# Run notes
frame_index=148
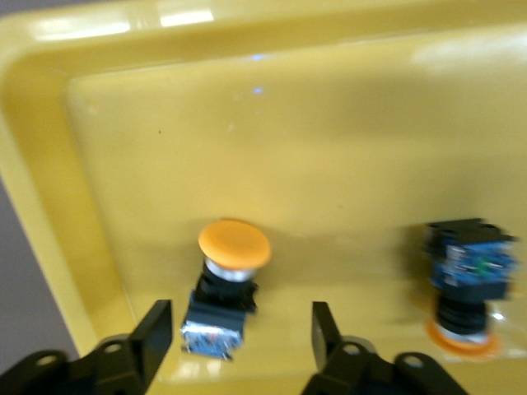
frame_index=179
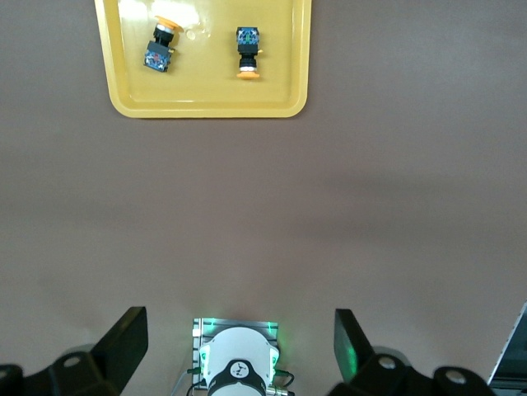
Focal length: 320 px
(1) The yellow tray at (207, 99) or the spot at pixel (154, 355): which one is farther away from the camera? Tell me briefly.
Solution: It's the spot at pixel (154, 355).
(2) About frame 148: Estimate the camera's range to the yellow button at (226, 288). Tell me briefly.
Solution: The camera is 176 mm from the yellow button at (226, 288).
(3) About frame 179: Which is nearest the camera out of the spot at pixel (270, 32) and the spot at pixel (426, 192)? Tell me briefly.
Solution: The spot at pixel (270, 32) sits closer.
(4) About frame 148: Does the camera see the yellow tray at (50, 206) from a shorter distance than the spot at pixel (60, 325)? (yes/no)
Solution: Yes
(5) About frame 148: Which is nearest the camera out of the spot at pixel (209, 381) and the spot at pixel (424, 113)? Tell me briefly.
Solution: The spot at pixel (424, 113) is closest.
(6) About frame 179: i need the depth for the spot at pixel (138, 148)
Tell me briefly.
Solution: It's 595 mm away.
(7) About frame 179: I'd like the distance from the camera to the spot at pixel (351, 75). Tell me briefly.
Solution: Roughly 561 mm.
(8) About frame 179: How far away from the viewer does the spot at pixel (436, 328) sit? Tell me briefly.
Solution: It's 764 mm away.
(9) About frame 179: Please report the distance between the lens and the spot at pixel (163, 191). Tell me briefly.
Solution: 625 mm from the camera.
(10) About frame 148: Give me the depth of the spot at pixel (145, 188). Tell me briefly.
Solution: Around 182 mm.
